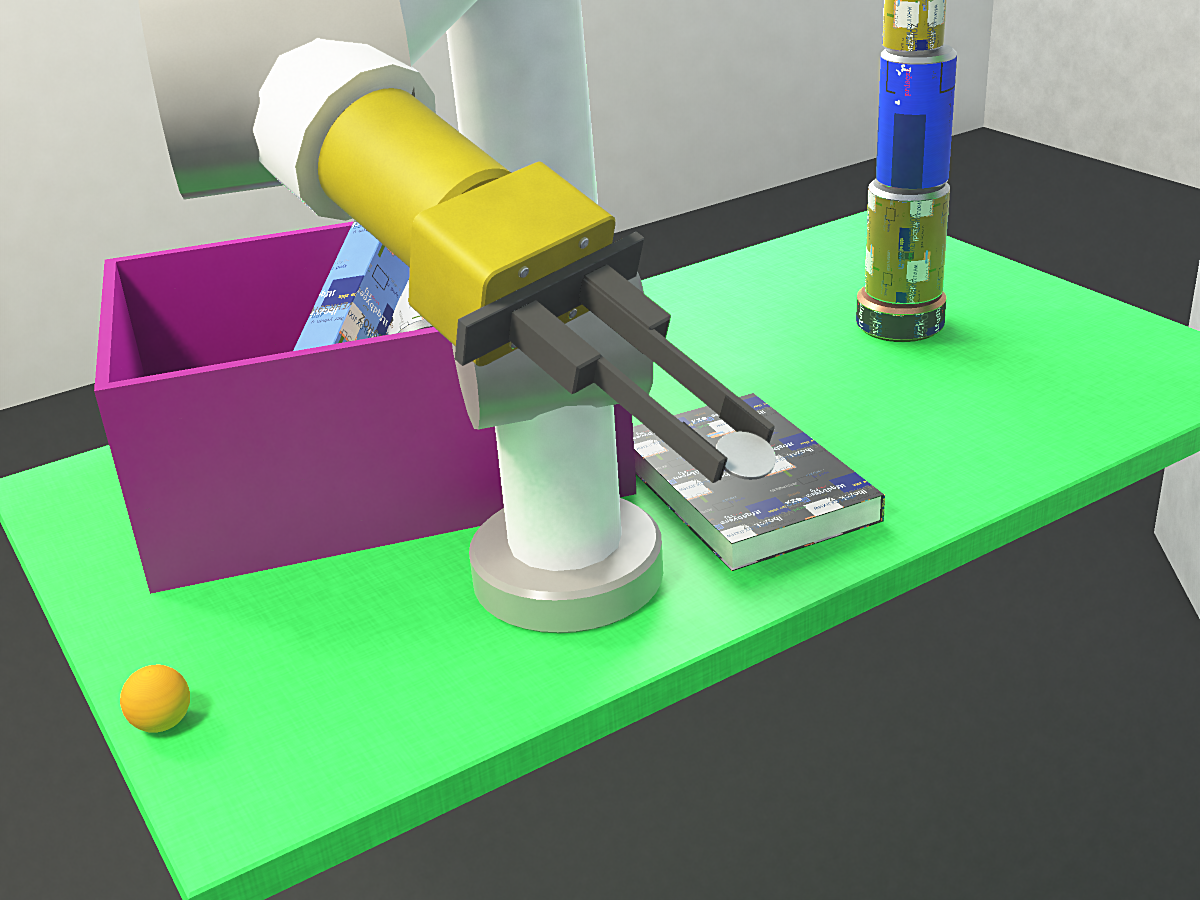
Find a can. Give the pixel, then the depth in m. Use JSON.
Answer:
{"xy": [915, 120], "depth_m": 1.210}

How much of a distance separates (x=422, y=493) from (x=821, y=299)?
1.796ft

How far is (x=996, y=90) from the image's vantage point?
4586 mm

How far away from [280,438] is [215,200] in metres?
2.52

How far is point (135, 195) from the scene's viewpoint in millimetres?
3222

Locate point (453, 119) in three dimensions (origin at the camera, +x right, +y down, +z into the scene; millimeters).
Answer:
(-385, -868, 3591)

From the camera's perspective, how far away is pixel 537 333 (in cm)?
55.6

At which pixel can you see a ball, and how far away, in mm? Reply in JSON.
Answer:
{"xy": [155, 698], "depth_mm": 857}

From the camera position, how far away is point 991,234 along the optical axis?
3831mm

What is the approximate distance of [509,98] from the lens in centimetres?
80.0

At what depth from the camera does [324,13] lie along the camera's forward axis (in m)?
0.62

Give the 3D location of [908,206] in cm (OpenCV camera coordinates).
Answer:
(28.0, -22.1, 124.3)

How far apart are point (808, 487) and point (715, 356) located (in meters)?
0.29

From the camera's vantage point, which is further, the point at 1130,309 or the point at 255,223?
the point at 255,223

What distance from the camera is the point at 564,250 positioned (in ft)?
1.89

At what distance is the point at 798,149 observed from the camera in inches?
168.33

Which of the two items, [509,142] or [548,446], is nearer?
[509,142]

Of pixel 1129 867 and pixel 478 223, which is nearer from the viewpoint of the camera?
pixel 478 223

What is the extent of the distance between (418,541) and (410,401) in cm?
11.9
